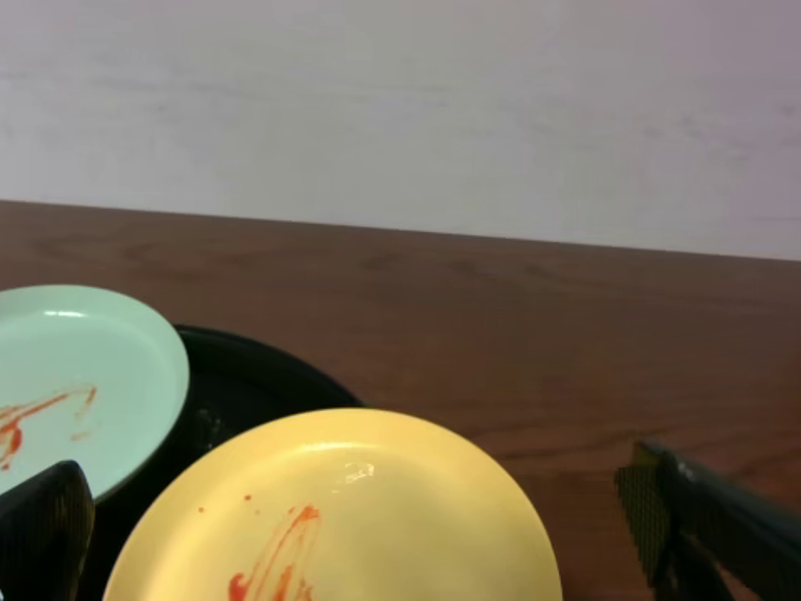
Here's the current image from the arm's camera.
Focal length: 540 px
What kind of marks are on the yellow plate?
Red sauce-like smears and spots
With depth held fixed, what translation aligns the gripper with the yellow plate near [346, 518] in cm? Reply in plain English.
0.2 centimetres to the right and 13.6 centimetres down in the tool frame.
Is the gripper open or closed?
Open
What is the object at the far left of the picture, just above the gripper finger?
A light green plate
